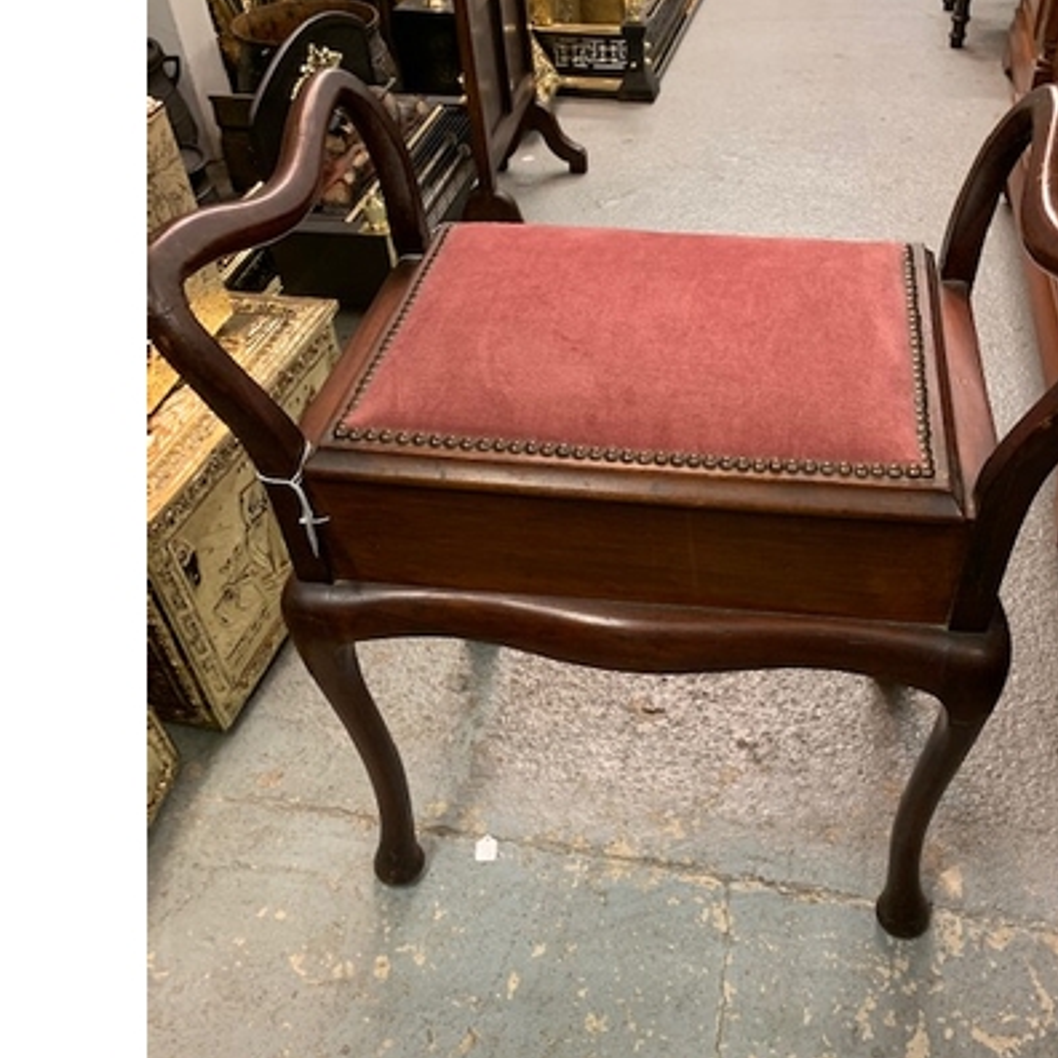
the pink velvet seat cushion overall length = 0.39 m
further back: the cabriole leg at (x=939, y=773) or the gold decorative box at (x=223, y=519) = the gold decorative box
